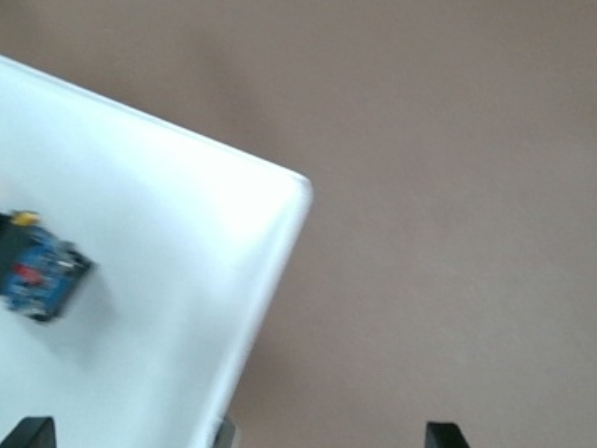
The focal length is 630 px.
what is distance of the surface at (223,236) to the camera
About 31.1 cm.

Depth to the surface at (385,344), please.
About 51.5 cm.

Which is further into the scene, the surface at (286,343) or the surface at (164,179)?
The surface at (286,343).

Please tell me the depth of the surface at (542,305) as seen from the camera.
About 51.1 cm.

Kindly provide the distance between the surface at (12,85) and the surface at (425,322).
About 35.3 cm.

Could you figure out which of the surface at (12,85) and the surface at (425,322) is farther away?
The surface at (425,322).

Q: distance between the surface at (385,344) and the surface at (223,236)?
About 24.8 cm.

